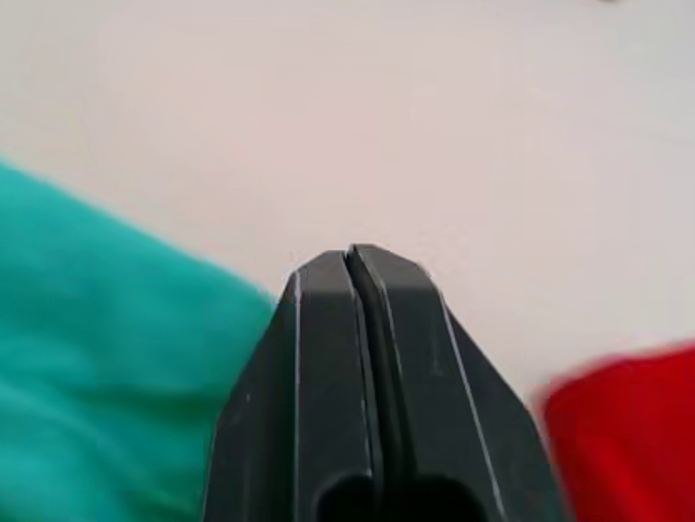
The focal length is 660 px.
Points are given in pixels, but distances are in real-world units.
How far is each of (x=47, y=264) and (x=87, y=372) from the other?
22 millimetres

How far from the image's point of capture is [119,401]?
96mm

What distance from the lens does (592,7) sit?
45.8cm

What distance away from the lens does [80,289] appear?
104 mm

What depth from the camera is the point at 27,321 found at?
0.334ft

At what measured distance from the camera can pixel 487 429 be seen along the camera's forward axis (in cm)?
6.2

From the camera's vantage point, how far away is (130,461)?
9.0cm

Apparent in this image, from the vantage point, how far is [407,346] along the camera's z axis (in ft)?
0.220

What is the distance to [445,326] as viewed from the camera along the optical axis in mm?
71

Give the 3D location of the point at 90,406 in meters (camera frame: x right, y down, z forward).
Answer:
(-0.038, 0.021, 0.095)

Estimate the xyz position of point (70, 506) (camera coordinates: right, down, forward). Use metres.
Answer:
(-0.037, 0.032, 0.085)

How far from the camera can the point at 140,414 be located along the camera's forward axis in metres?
0.095

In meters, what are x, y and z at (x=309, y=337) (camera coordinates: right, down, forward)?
(-0.004, 0.008, 0.069)
